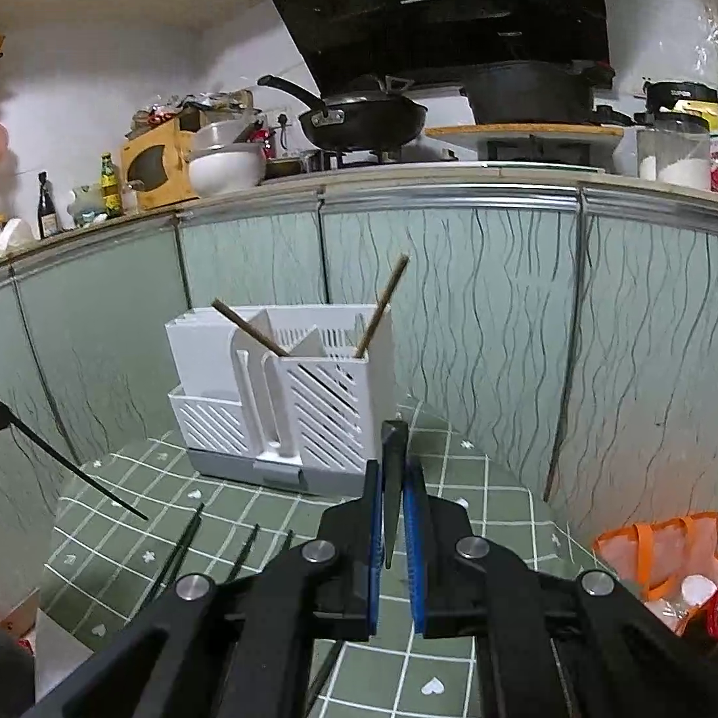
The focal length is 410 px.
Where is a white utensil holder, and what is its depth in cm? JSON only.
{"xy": [299, 420], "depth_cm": 37.1}
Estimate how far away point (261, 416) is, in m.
0.382
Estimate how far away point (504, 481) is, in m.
0.418
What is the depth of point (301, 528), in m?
0.371
